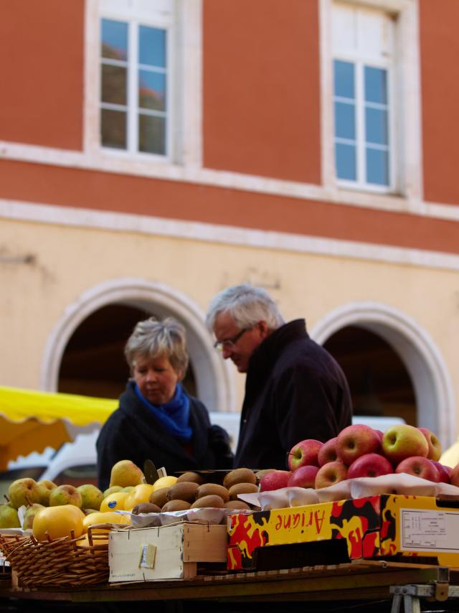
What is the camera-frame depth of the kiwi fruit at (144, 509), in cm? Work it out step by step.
Edges: (132, 511), (160, 508)
Actual size parallel to the image plane ≈ 7.4 cm
Size in pixels = √((160 − 132)² + (511 − 508)²) = 28 px
Focal length ≈ 1280 px
Depth = focal length × actual size ÷ size in pixels = 1280 × 7.4 ÷ 28 = 338.3 cm
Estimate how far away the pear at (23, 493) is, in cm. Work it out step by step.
Edges: (7, 497), (39, 488)
Actual size parallel to the image plane ≈ 10.3 cm
Size in pixels = √((39 − 7)² + (497 − 488)²) = 33 px
Depth = focal length × actual size ÷ size in pixels = 1280 × 10.3 ÷ 33 = 399.5 cm
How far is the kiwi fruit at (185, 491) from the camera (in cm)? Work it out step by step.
Edges: (168, 492), (198, 491)
Actual size parallel to the image plane ≈ 7.8 cm
Size in pixels = √((198 − 168)² + (492 − 491)²) = 30 px
Depth = focal length × actual size ÷ size in pixels = 1280 × 7.8 ÷ 30 = 332.8 cm
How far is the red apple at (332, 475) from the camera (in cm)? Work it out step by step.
Edges: (314, 484), (347, 470)
Actual size parallel to the image plane ≈ 8.6 cm
Size in pixels = √((347 − 314)² + (484 − 470)²) = 36 px
Depth = focal length × actual size ÷ size in pixels = 1280 × 8.6 ÷ 36 = 305.8 cm
